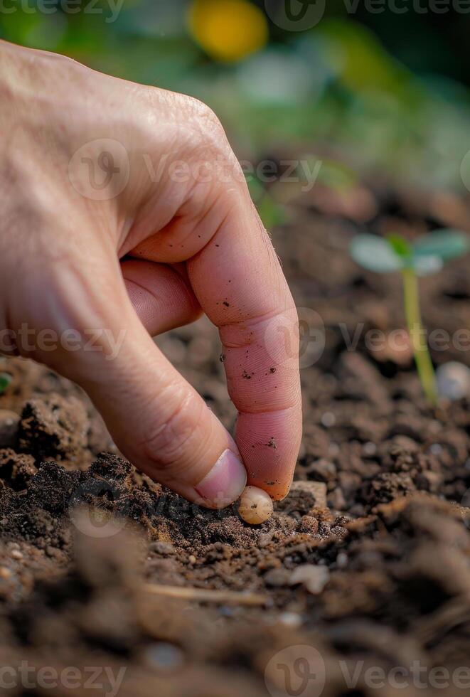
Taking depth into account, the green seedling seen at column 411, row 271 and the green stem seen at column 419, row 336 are 2.0 centimetres apart.
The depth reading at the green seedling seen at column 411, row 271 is 30.0 centimetres.
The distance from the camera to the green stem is 30.1 centimetres.
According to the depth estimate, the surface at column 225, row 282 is 23.5 centimetres from the camera.
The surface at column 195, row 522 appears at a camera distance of 22.7 centimetres.
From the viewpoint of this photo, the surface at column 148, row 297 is 24.3 centimetres away.
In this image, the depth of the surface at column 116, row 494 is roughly 22.8 centimetres.
